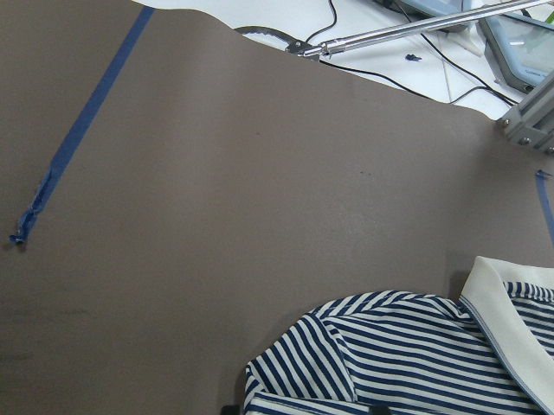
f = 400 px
Input: Which has the lower depth value, the point at (x=209, y=147) or the point at (x=414, y=356)?
Output: That would be the point at (x=414, y=356).
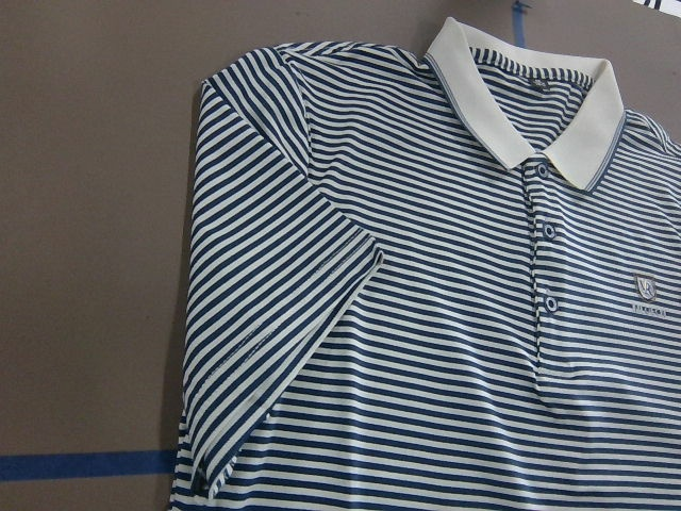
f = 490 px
Input: Which has the lower depth value, the point at (x=461, y=226) or the point at (x=353, y=434)?
Output: That would be the point at (x=353, y=434).
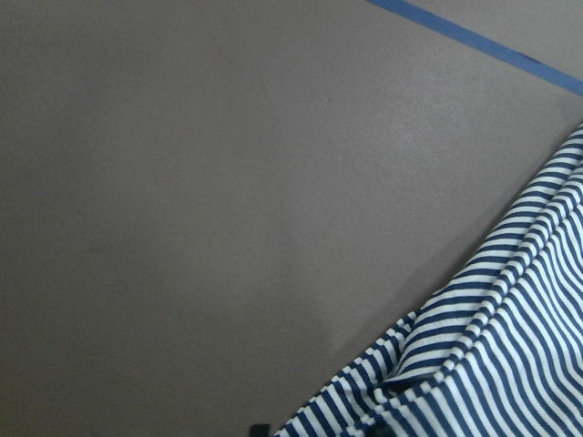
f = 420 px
Input: Which has the lower depth value, the point at (x=508, y=177) or the point at (x=81, y=326)?
Output: That would be the point at (x=81, y=326).
